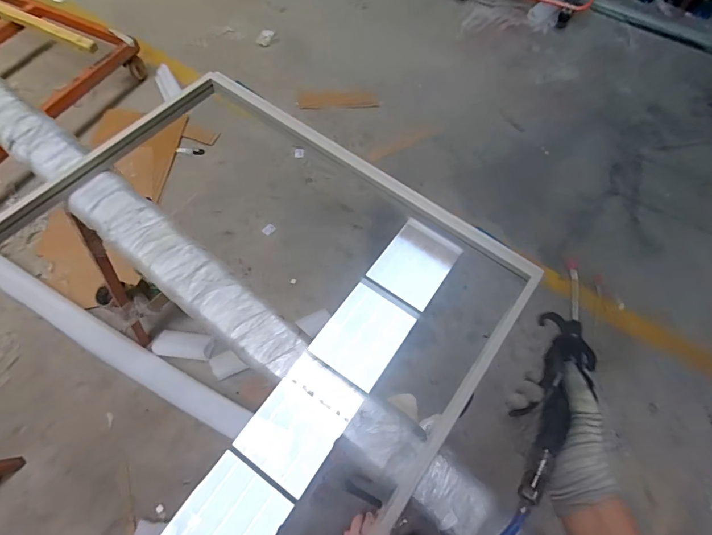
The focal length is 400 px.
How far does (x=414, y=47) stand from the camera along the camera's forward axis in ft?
6.703

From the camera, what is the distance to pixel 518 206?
5.955ft

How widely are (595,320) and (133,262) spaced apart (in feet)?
5.256

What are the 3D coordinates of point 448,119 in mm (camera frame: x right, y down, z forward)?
(456, -732, 1954)

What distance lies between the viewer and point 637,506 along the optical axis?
1.283 metres

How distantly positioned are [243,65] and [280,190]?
90.6cm

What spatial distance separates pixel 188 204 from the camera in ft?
5.621

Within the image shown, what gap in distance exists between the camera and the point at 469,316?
151.6 centimetres

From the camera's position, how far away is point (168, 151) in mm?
1830

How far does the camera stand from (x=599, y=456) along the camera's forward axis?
391 millimetres

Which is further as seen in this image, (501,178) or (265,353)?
(501,178)

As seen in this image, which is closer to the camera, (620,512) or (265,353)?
(620,512)

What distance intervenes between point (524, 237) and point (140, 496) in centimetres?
174.4

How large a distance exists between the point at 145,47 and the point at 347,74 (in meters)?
1.023

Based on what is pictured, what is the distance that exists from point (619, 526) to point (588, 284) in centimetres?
148.0

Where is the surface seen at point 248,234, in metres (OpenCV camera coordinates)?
(-0.461, -0.142, 1.692)

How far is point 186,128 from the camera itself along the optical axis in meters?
1.866

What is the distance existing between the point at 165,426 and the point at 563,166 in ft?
6.297

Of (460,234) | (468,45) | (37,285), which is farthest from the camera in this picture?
(468,45)

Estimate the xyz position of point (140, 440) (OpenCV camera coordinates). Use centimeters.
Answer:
(-69.7, 55.7, 127.8)

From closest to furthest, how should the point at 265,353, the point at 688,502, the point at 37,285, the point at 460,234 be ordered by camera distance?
the point at 265,353, the point at 460,234, the point at 688,502, the point at 37,285

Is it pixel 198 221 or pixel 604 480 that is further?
pixel 198 221

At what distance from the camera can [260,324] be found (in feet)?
1.871
